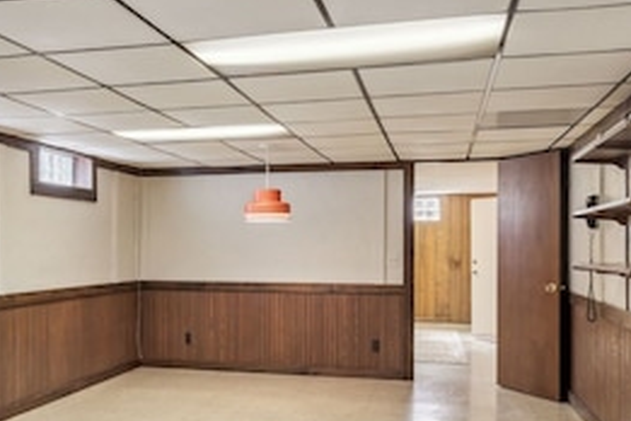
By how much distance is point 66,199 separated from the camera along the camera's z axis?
651 centimetres

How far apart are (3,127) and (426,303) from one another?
359 inches

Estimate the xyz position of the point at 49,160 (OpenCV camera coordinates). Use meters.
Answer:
(-2.49, -0.45, 6.35)

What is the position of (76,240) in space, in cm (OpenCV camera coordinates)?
(-236, 30, 665)

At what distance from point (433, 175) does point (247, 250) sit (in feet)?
8.73

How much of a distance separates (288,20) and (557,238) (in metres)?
4.41

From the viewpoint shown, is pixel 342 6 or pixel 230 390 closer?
pixel 342 6

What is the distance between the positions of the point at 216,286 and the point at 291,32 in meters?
5.18

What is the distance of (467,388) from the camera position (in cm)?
705

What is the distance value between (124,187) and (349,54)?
488 cm

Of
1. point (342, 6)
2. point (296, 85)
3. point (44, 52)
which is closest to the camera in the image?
point (342, 6)

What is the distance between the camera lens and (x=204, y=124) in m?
5.22

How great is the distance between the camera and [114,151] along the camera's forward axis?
6.62 m

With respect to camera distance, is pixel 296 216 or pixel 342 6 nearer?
pixel 342 6

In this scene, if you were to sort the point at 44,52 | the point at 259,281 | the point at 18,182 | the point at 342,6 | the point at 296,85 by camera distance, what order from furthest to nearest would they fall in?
the point at 259,281
the point at 18,182
the point at 296,85
the point at 44,52
the point at 342,6

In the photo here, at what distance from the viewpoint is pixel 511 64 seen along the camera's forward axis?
3.65 m

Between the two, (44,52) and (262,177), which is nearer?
(44,52)

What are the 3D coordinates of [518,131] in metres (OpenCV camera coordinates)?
(1.53, -0.59, 5.69)

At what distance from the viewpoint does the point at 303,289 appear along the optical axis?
7.74 metres

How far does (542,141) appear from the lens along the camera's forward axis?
20.5 ft

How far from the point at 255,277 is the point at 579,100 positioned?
4.22 meters

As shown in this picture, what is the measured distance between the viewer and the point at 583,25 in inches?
122

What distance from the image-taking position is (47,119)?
16.2 ft
